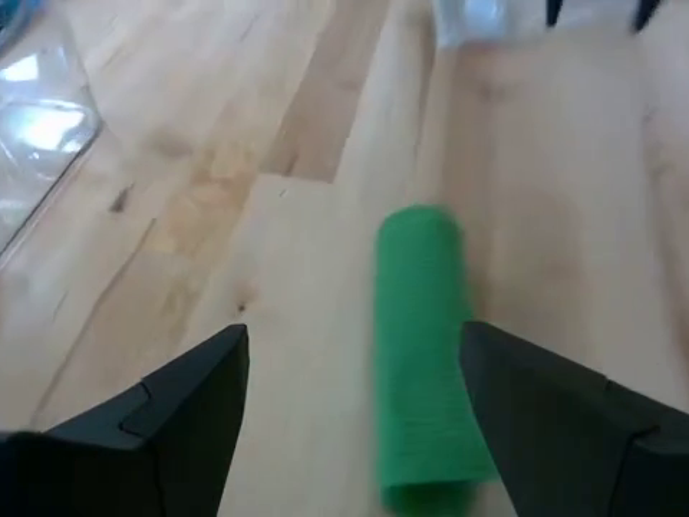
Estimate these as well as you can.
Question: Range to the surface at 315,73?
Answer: 33.9 cm, roughly.

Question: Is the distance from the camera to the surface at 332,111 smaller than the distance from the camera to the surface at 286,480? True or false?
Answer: false

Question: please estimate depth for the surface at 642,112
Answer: Depth: 31.6 cm.

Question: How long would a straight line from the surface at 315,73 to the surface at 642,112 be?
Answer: Around 21.9 cm.

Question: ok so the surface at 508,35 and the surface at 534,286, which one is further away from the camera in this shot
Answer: The farther one is the surface at 508,35.

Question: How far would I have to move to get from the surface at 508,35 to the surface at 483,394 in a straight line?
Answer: About 35.6 cm apart.

